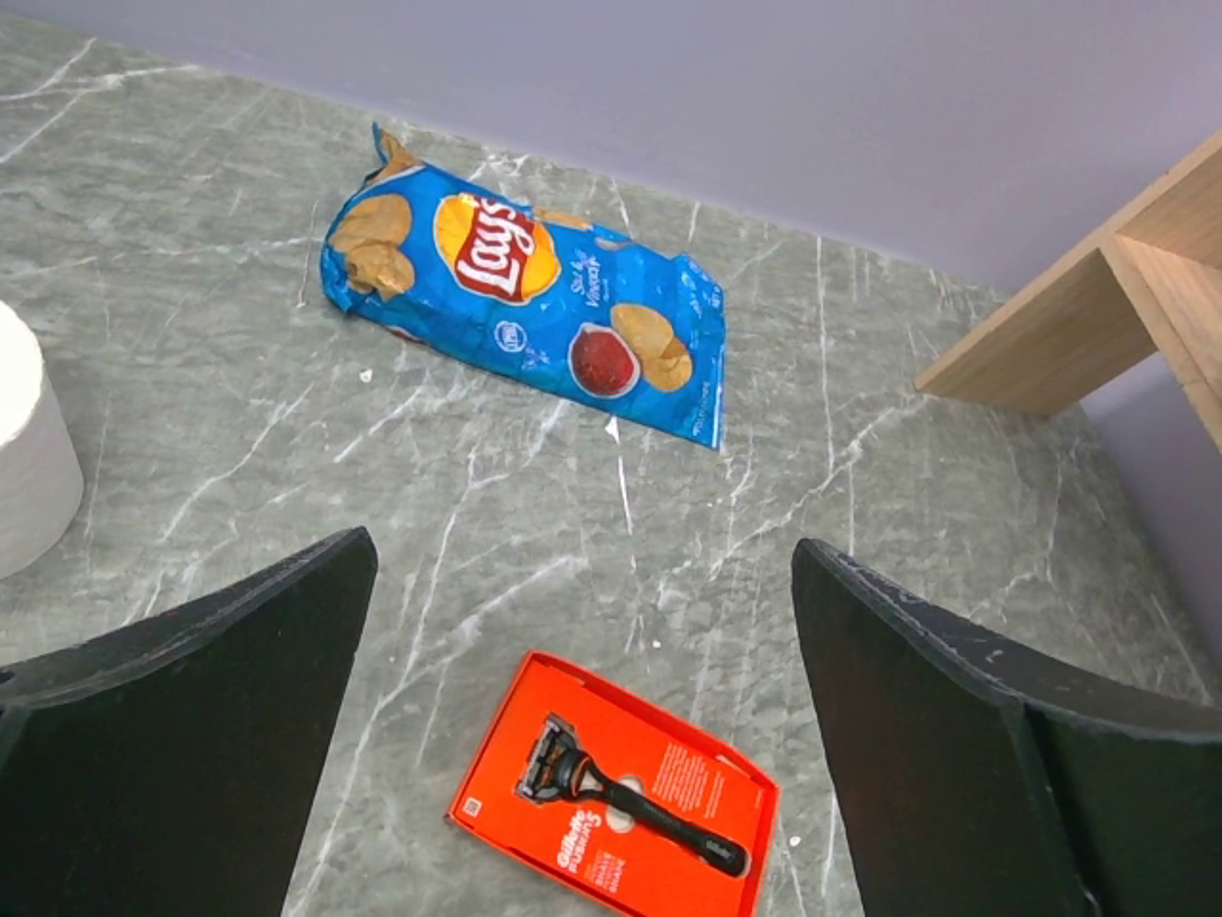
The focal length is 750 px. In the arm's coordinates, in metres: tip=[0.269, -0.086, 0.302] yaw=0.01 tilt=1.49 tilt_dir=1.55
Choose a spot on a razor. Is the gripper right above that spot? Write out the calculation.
Razor: pixel (562, 772)
Spot straight below the gripper: (364, 799)
Offset right in the image ≈ 0.098 m
Offset up in the image ≈ 0.019 m
Image right, in the arm's axes = (cos(yaw), sin(yaw)) = (cos(0.01), sin(0.01)) = (1.000, 0.010)
Image up, in the arm's axes = (-sin(yaw), cos(yaw)) = (-0.010, 1.000)
Move = offset right × image right + offset up × image up = 0.098 × (1.000, 0.010) + 0.019 × (-0.010, 1.000) = (0.098, 0.020) m
Goal = tip + move = (0.269, -0.086) + (0.098, 0.020) = (0.367, -0.066) m
Distance to move = √(0.098² + 0.020²) = 0.100 m
Lined up (within 0.02 m)? 0.100 ≥ 0.02, so no
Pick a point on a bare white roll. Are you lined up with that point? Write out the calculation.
Bare white roll: pixel (41, 469)
Spot straight below the gripper: (364, 799)
Offset right in the image ≈ -0.172 m
Offset up in the image ≈ 0.111 m
Image right, in the arm's axes = (cos(yaw), sin(yaw)) = (cos(0.01), sin(0.01)) = (1.000, 0.010)
Image up, in the arm's axes = (-sin(yaw), cos(yaw)) = (-0.010, 1.000)
Move = offset right × image right + offset up × image up = -0.172 × (1.000, 0.010) + 0.111 × (-0.010, 1.000) = (-0.173, 0.109) m
Goal = tip + move = (0.269, -0.086) + (-0.173, 0.109) = (0.096, 0.023) m
Distance to move = √((-0.173)² + 0.109²) = 0.204 m
Lined up (within 0.02 m)? 0.204 ≥ 0.02, so no
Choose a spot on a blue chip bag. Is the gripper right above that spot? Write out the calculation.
Blue chip bag: pixel (541, 297)
Spot straight below the gripper: (364, 799)
Offset right in the image ≈ 0.053 m
Offset up in the image ≈ 0.333 m
Image right, in the arm's axes = (cos(yaw), sin(yaw)) = (cos(0.01), sin(0.01)) = (1.000, 0.010)
Image up, in the arm's axes = (-sin(yaw), cos(yaw)) = (-0.010, 1.000)
Move = offset right × image right + offset up × image up = 0.053 × (1.000, 0.010) + 0.333 × (-0.010, 1.000) = (0.050, 0.334) m
Goal = tip + move = (0.269, -0.086) + (0.050, 0.334) = (0.319, 0.248) m
Distance to move = √(0.050² + 0.334²) = 0.338 m
Lined up (within 0.02 m)? 0.338 ≥ 0.02, so no
